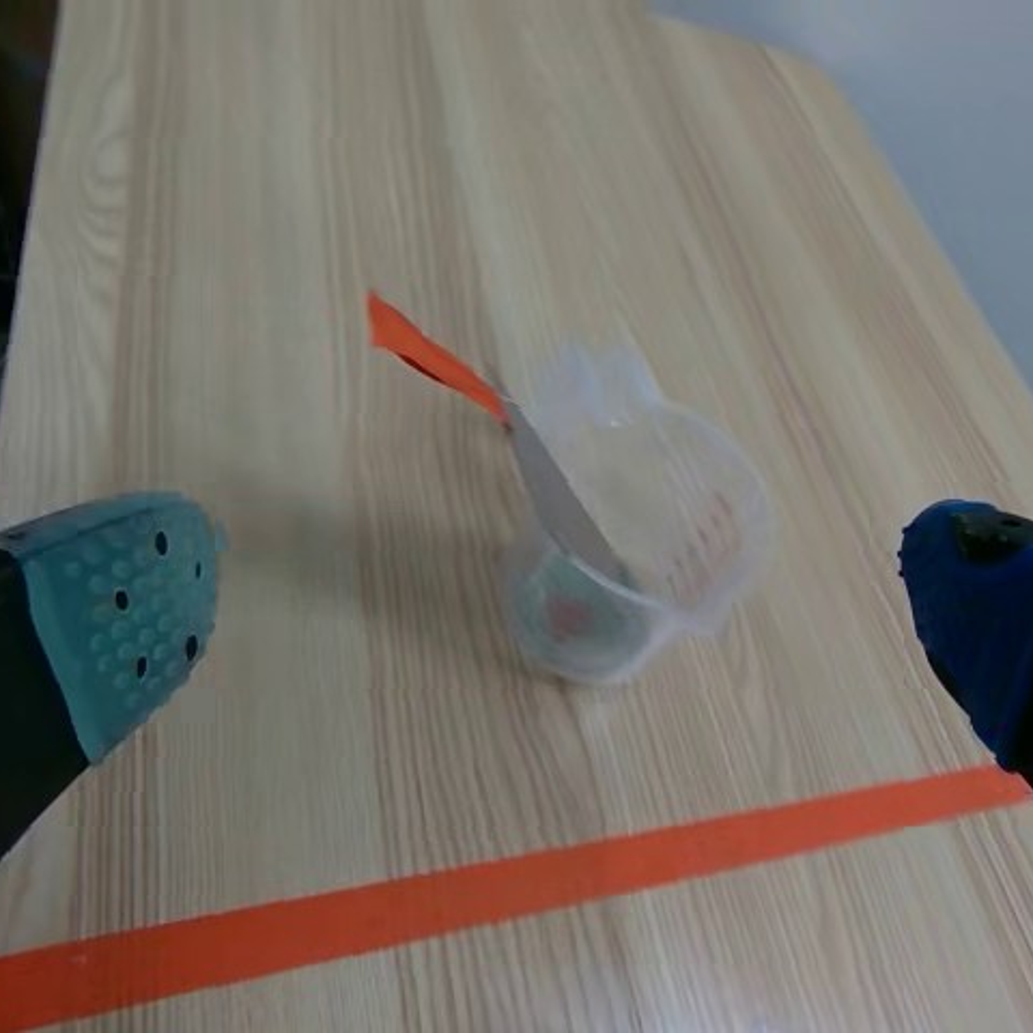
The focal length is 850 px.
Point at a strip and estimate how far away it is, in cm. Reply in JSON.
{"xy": [138, 967], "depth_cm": 24.0}
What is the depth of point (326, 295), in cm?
41.4
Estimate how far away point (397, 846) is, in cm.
28.5
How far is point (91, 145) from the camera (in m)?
0.411
